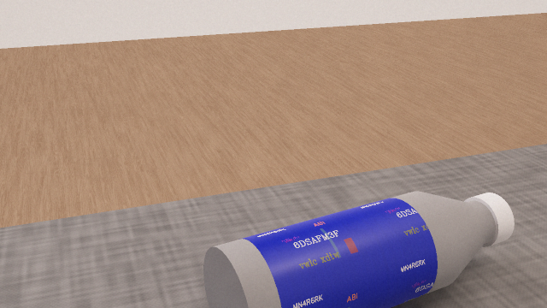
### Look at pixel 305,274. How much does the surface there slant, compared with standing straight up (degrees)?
43

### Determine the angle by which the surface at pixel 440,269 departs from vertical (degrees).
1

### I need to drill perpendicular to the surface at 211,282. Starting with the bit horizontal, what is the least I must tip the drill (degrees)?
0

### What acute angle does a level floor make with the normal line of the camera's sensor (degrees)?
22

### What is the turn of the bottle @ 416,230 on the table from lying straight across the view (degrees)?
29

